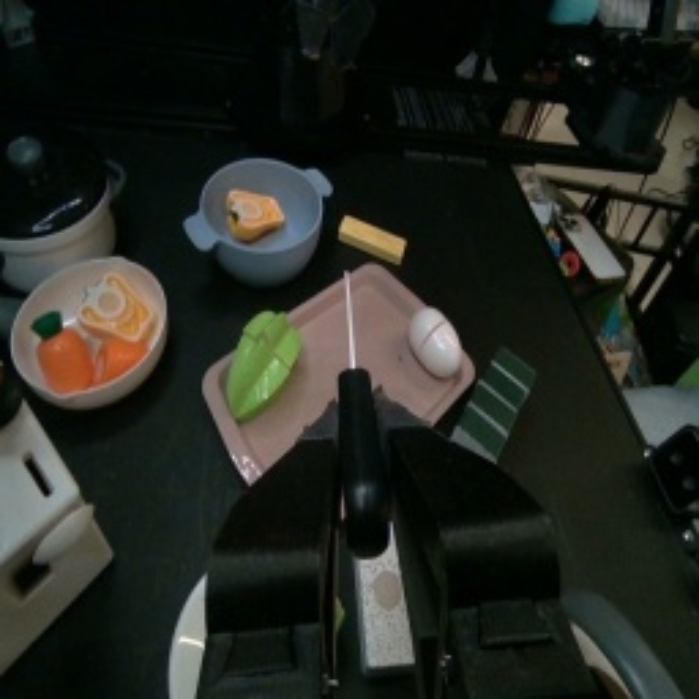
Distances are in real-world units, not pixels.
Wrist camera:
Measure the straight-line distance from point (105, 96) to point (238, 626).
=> Close to 644 millimeters.
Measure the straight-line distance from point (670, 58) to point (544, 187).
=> Close to 310 millimeters.
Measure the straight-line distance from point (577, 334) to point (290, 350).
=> Close to 321 millimeters.
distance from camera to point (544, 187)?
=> Depth: 916 millimeters.
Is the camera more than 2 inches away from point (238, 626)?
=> yes
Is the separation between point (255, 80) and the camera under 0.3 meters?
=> no
